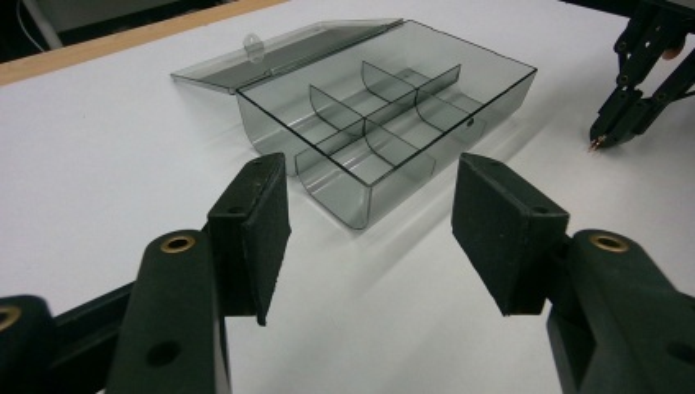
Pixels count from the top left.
### Could you estimate how far the surface at (584,143) is from the camera?
[a] 12.6 centimetres
[b] 27.5 centimetres
[c] 2.6 centimetres
[d] 5.7 centimetres
b

### How far back from the lens is the surface at (292,319)?
[a] 33.1 centimetres
[b] 17.5 centimetres
b

### Please tell me the depth of the surface at (354,373) as seen from the camera.
[a] 15.8 centimetres
[b] 32.9 centimetres
a

### From the camera, how far is the surface at (71,332)?
[a] 20.6 centimetres
[b] 11.4 centimetres
[c] 6.3 centimetres
c

### Which has the larger depth value, the surface at (618,306) or the surface at (43,261)?
[a] the surface at (618,306)
[b] the surface at (43,261)
b

### What's the distance to the surface at (571,66) from the camera position?
[a] 20.1 centimetres
[b] 36.2 centimetres
b

### Next, the distance between the surface at (71,332) and the surface at (354,373).
[a] 34.6 centimetres
[b] 20.5 centimetres
[c] 58.2 centimetres
[d] 12.2 centimetres
d

